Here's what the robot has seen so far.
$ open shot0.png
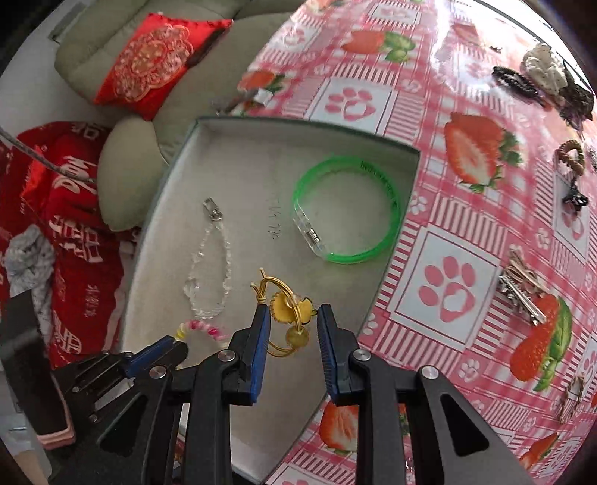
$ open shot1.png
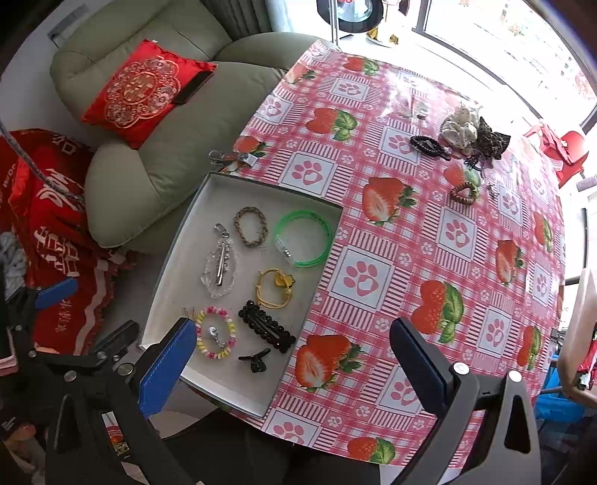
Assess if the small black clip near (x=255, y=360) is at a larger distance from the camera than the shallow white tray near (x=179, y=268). no
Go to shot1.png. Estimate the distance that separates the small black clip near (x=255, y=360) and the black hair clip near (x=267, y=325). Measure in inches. 1.9
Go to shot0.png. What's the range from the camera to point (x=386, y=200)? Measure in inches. 5.9
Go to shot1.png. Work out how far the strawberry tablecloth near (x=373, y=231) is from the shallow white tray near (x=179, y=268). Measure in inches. 11.4
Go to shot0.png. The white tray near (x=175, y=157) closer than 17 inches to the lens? yes
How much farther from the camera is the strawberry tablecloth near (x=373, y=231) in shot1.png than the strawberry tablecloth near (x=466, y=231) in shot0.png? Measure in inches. 6.9
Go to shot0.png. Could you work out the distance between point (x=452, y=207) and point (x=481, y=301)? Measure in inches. 2.9
